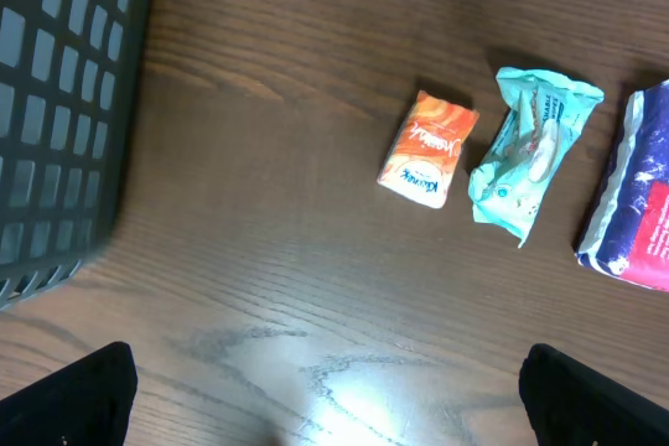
**OK, so which way does the little orange packet at (418, 171) need to be slid to line up with the gripper, left or right in this view?
1) right
2) left**
2) left

**Given that the teal wrapper packet at (553, 100) won't move, must the little orange packet at (418, 171) go left or right to reach it?
1) left
2) right**
2) right

**Compared with the little orange packet at (418, 171), is the teal wrapper packet at (553, 100) down or up in the picture?
1) down
2) up**
2) up

